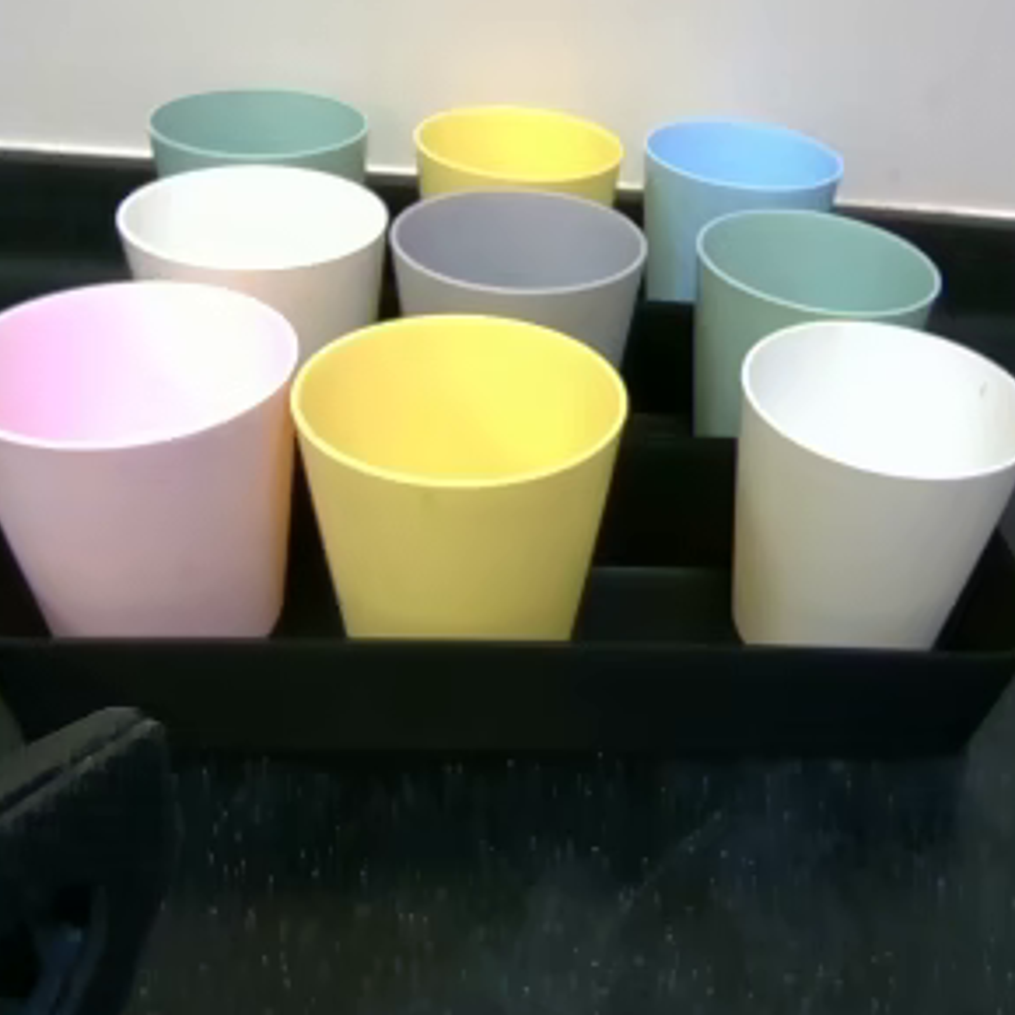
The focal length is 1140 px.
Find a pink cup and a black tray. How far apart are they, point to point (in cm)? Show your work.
Pink cup: at (110, 383), depth ~ 30.1 cm
Black tray: at (656, 684), depth ~ 28.2 cm
Offset across the image ~ 16.4 cm
Depth offset = 30.1 - 28.2 = 1.9 cm
Total distance = sqrt(offset across the image**2 + depth offset**2) = sqrt(16.4**2 + 1.9**2) = 16.5 cm
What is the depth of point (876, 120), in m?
0.505
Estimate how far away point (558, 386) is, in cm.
30.5
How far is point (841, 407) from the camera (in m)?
0.326
